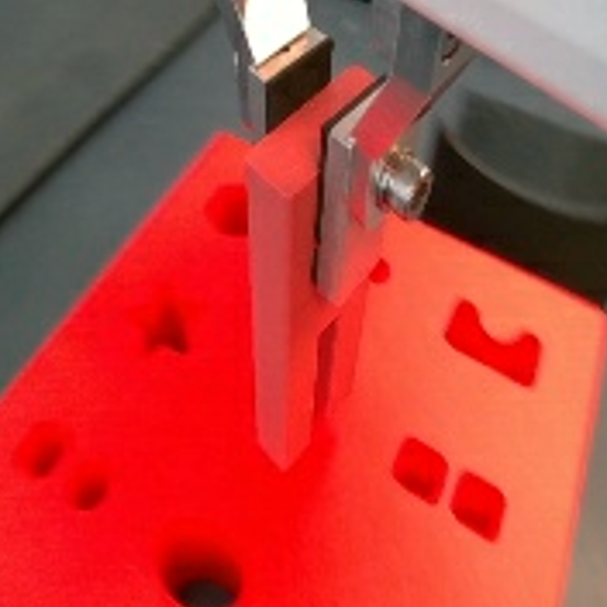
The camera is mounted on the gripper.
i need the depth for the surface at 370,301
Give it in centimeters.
26.8
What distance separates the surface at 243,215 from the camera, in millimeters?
318
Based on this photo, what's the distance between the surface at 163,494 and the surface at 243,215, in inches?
5.7
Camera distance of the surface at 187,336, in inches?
10.5
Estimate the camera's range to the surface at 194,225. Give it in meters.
0.291
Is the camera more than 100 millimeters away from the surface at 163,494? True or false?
true
